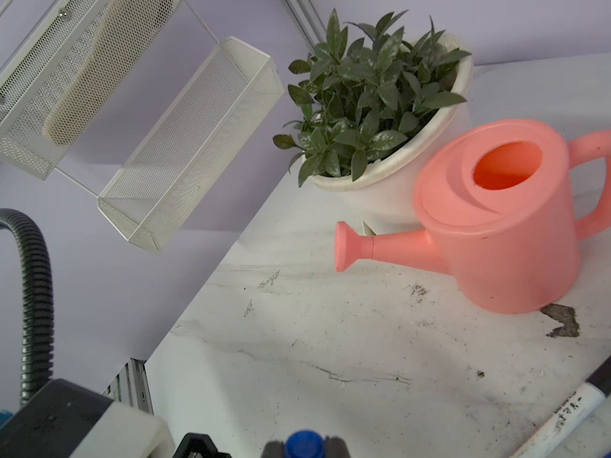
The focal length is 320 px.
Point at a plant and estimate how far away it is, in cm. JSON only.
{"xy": [372, 92], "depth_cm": 24.6}
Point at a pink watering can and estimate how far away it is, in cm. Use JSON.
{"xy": [501, 233], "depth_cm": 19.8}
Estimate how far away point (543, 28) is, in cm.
36.2
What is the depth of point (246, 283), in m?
0.56
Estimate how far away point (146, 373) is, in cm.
62.7
